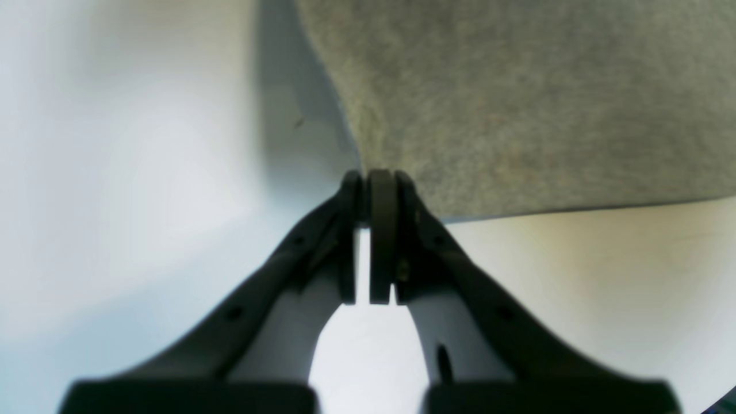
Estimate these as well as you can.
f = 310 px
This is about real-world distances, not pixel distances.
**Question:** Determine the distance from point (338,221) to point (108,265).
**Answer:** Looks like 11.2 cm.

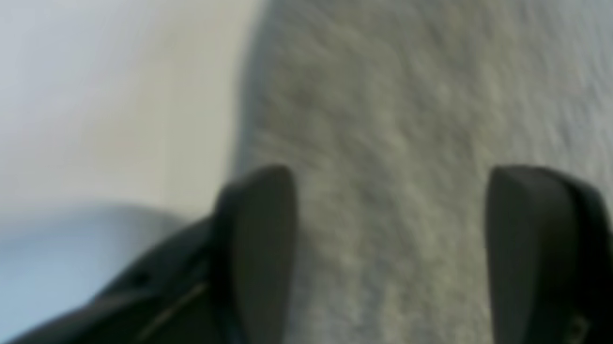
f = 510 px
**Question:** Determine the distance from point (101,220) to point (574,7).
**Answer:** Looks like 18.2 cm.

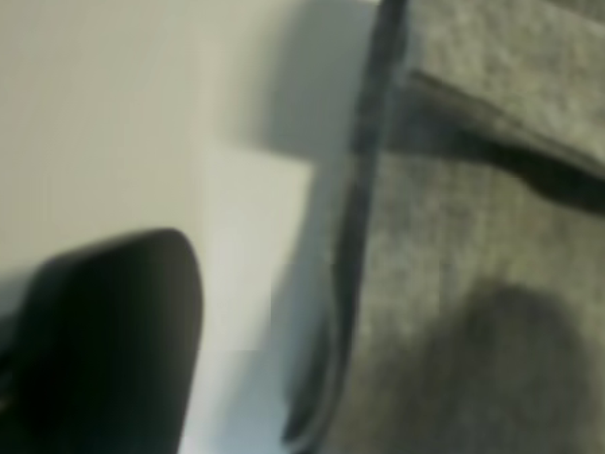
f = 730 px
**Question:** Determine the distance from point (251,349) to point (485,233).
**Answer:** Looks like 3.9 cm.

